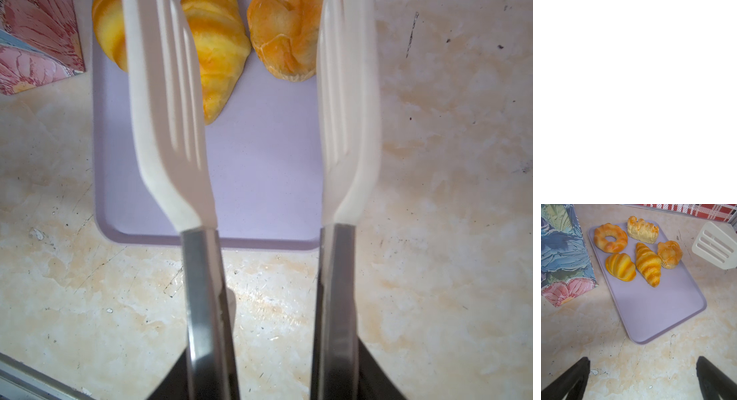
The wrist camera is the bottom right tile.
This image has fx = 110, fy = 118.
Q1. I'm curious how wide the short croissant at pixel (x=620, y=267) is.
A1. 6.7 cm

Q2. Tell me the distance between the camera and the lilac tray at pixel (x=653, y=313).
A2. 30.7 cm

Q3. What distance separates the round bun at pixel (x=670, y=254) from the lilac tray at pixel (x=653, y=313)?
A3. 17.9 cm

Q4. How far into the scene is the round bun at pixel (x=670, y=254), counting from the camera?
A4. 34.1 cm

